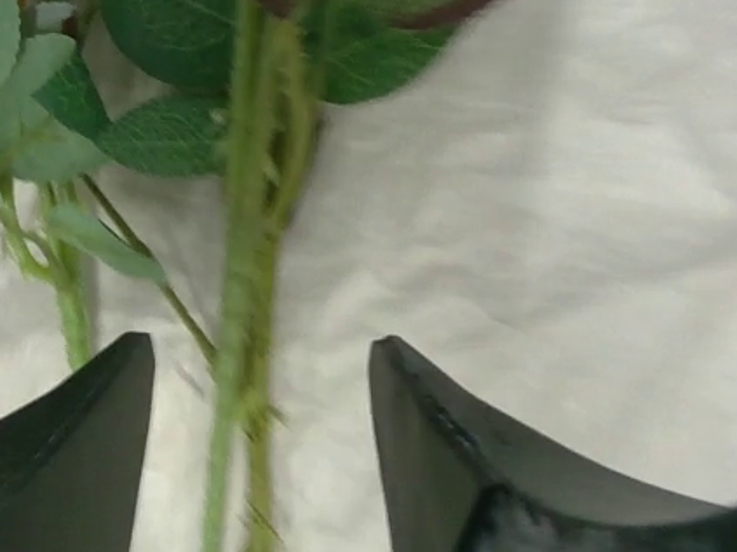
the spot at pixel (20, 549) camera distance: 6.6 cm.
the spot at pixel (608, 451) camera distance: 21.3 cm.
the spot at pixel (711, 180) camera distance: 19.1 cm.
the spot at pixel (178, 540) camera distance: 22.6 cm.
